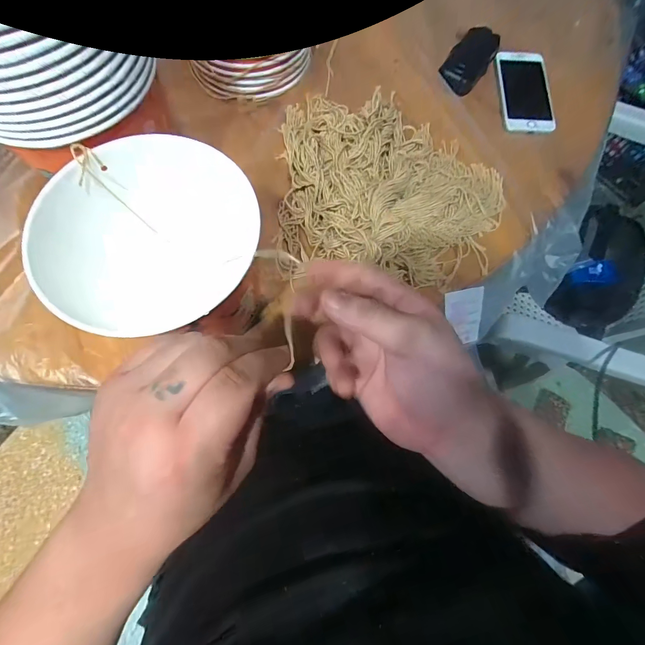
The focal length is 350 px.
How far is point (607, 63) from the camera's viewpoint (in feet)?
1.545

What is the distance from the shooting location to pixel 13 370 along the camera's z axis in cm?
34.2

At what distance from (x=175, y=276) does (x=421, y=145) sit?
346 millimetres

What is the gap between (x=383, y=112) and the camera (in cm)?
42.5

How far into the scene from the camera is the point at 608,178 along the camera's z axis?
1.235 meters

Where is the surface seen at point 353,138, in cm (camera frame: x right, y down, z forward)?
(3.6, -21.6, 40.6)

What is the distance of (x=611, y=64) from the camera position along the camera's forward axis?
0.469m

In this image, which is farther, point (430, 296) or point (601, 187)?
point (601, 187)

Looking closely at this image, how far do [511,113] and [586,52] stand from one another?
0.166 m

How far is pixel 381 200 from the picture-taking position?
36.0 centimetres

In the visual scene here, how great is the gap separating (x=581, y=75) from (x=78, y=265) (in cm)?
65.1

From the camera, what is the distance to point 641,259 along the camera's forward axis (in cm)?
71.7

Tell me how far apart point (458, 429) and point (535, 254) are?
293 mm

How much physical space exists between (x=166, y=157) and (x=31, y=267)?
12.3 cm

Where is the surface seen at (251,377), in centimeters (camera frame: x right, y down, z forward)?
(-3.6, 2.8, 17.7)

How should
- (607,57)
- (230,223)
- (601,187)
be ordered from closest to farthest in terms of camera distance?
(230,223) → (607,57) → (601,187)

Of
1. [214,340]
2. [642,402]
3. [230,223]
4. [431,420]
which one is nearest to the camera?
[214,340]

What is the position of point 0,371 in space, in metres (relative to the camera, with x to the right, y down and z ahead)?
(-0.317, 0.048, 0.341)

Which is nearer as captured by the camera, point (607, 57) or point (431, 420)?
point (431, 420)

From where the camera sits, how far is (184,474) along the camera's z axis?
0.158 meters

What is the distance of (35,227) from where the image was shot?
9.68 inches

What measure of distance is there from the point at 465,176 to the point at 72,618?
0.509 m
